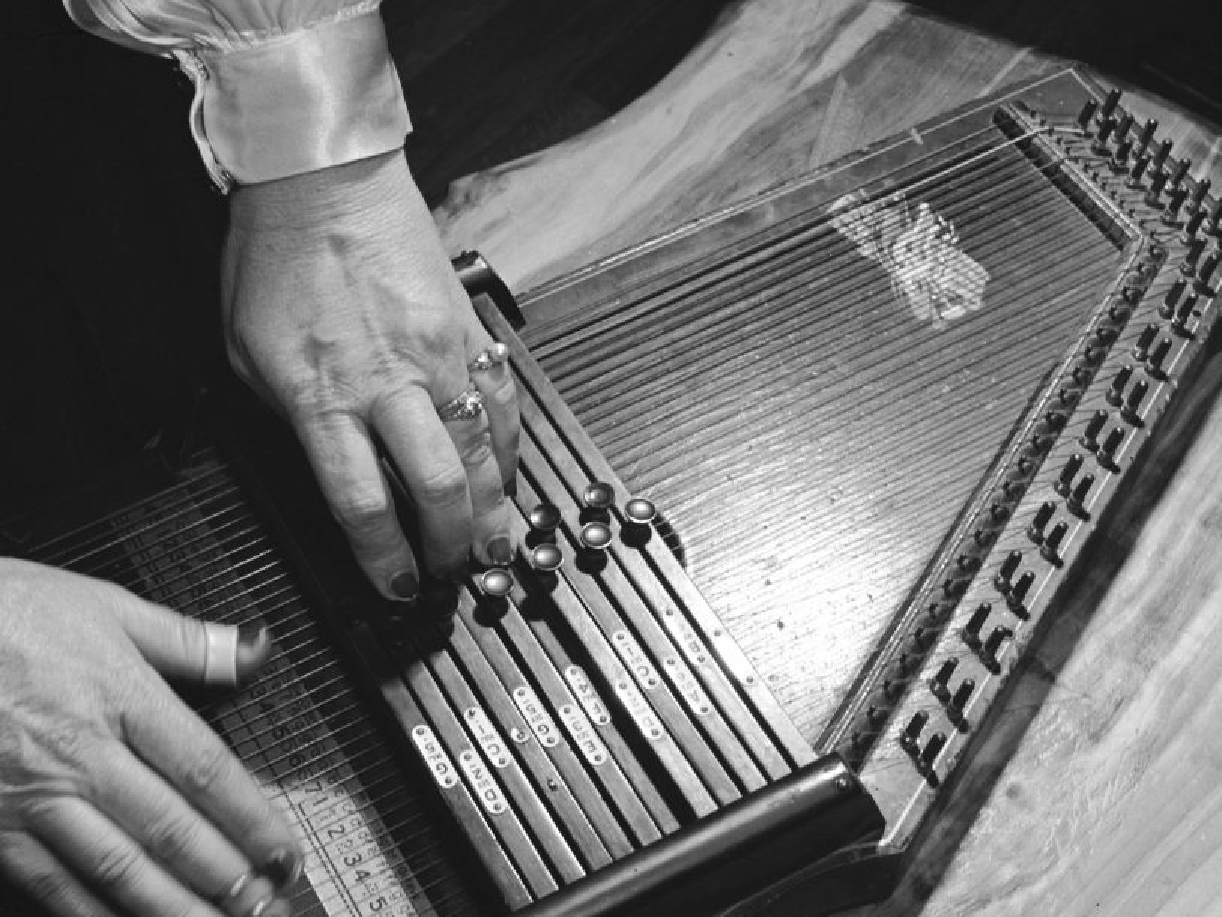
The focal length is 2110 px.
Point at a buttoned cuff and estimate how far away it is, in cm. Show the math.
Position in the image: (295, 101)
Endpoints: (191, 127), (397, 77)
Size in pixels = √((397 - 191)² + (127 - 77)²) = 212 px
Real size ≈ 8.1 cm
Distance from the camera = focal length × real size / size in pixels = 2110 × 8.1 / 212 = 80.6 cm
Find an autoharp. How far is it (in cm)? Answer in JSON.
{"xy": [681, 606], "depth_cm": 82.1}
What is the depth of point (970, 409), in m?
0.90
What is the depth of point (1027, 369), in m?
0.91
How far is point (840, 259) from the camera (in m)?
0.94
